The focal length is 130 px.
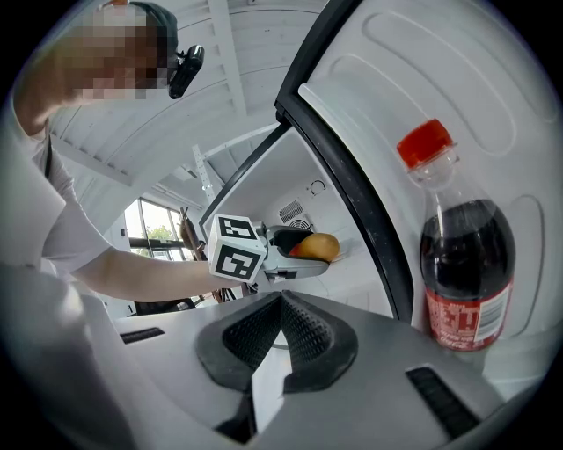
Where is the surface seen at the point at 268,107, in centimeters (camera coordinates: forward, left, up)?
(145.6, 18.6, 161.7)

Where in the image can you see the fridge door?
[493,80]

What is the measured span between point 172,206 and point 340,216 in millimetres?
6827

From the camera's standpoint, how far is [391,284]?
0.107 m

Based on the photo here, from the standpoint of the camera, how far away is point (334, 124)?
0.322 feet

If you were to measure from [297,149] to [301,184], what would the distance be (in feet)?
0.565

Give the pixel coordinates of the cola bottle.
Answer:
[463,264]

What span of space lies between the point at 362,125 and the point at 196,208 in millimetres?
7657

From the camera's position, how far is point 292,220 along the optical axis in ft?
1.473

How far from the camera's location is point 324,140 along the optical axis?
116 mm

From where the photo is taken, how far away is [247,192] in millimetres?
320

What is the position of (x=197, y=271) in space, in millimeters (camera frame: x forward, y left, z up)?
(213, 156, -84)

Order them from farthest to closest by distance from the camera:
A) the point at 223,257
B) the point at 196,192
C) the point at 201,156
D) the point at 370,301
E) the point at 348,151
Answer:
the point at 196,192
the point at 201,156
the point at 370,301
the point at 223,257
the point at 348,151

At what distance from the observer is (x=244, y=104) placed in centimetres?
124.1

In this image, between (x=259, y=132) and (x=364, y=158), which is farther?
(x=259, y=132)

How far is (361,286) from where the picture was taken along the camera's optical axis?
0.351 meters

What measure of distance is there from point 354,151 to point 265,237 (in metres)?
0.180

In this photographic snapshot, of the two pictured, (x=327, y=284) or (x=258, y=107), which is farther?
(x=258, y=107)

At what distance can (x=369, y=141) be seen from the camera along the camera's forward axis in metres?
0.084
